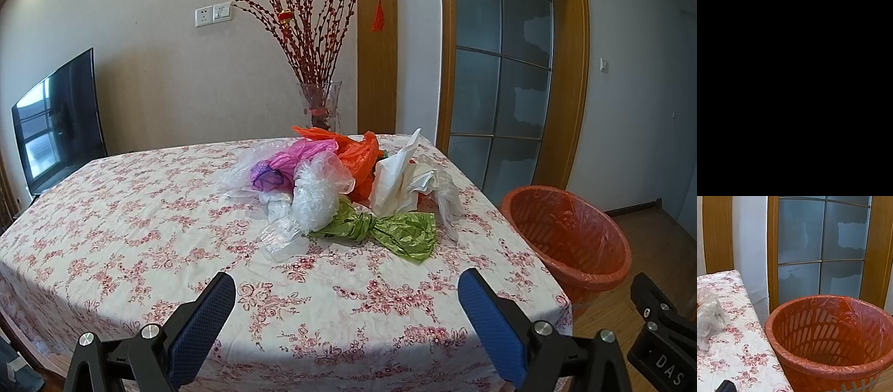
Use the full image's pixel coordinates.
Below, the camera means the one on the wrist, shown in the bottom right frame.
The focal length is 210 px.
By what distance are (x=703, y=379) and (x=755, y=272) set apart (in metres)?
0.988

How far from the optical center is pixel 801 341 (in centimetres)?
53.4

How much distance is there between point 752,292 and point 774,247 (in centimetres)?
29.8

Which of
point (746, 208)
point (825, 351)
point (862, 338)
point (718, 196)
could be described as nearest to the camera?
point (862, 338)

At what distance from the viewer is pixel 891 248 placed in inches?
59.50

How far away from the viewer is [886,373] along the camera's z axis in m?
1.213

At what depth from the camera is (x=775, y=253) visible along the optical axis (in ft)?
3.895

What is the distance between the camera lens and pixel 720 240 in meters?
1.036

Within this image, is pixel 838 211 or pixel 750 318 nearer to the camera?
pixel 750 318

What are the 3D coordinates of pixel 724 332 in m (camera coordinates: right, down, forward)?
(-0.131, 0.068, 0.359)

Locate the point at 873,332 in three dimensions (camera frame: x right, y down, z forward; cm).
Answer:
(19.2, 9.1, 46.7)

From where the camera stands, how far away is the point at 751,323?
389 millimetres

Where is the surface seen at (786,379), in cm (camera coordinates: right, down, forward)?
(-1.3, 11.2, 25.4)

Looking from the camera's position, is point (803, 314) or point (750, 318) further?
point (803, 314)

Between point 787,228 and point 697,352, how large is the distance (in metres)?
1.312

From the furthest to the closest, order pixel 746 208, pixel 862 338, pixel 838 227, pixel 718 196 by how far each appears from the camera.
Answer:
pixel 838 227
pixel 746 208
pixel 718 196
pixel 862 338

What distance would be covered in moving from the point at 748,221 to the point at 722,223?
0.143 m

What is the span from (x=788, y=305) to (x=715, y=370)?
25.1cm

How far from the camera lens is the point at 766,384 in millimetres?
244

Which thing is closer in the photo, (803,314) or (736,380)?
(736,380)

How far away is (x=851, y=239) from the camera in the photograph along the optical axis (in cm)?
170.7

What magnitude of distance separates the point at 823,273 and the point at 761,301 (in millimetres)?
679

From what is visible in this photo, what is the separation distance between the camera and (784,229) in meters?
1.473
